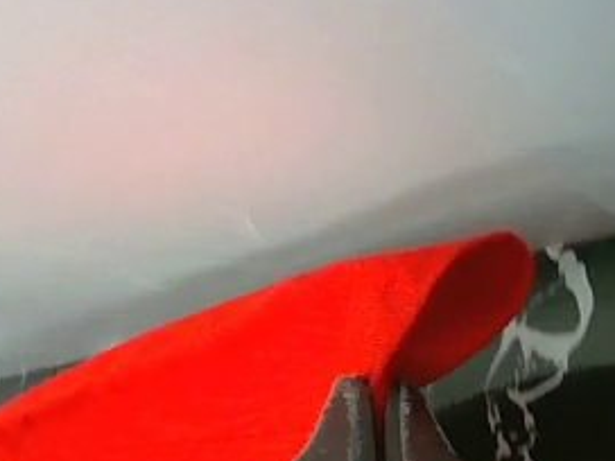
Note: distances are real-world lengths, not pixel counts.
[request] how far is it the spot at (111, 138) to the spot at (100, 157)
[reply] That's roughly 11 millimeters.
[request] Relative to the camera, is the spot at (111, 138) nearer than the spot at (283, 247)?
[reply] Yes.
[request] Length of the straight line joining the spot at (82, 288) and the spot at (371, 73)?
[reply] Estimated: 177 millimeters.
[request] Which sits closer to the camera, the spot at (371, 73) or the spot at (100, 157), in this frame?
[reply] The spot at (371, 73) is closest.
